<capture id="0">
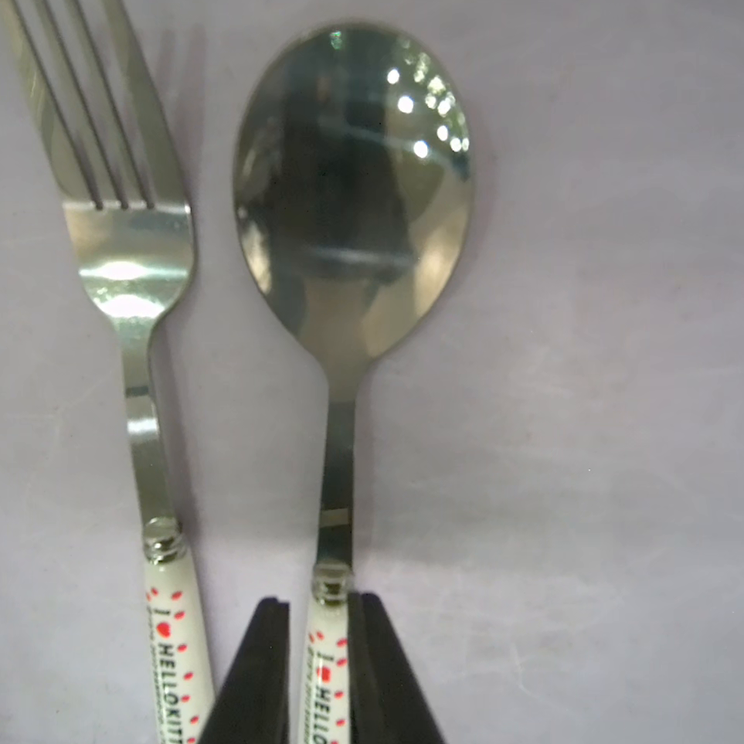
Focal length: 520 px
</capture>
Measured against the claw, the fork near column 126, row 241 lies left.
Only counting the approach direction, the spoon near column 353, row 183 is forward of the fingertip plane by 2.0 centimetres.
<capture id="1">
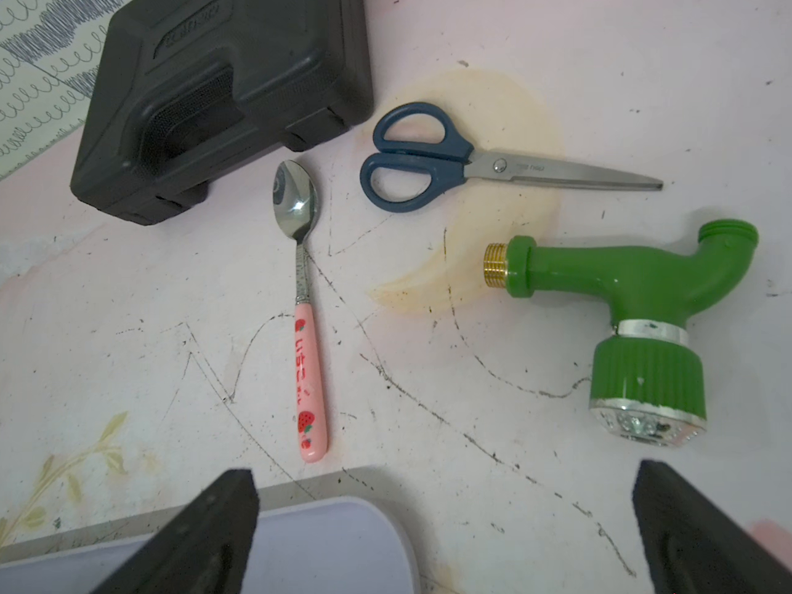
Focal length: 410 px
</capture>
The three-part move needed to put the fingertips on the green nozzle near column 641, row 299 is 7.7 centimetres right, 0.2 centimetres up and 7.4 centimetres forward.
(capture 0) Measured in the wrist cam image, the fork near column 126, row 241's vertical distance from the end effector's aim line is 6.0 centimetres up.
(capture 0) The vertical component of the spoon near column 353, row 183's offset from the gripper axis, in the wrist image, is 7.1 centimetres up.
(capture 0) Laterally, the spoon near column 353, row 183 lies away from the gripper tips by 0.5 centimetres right.
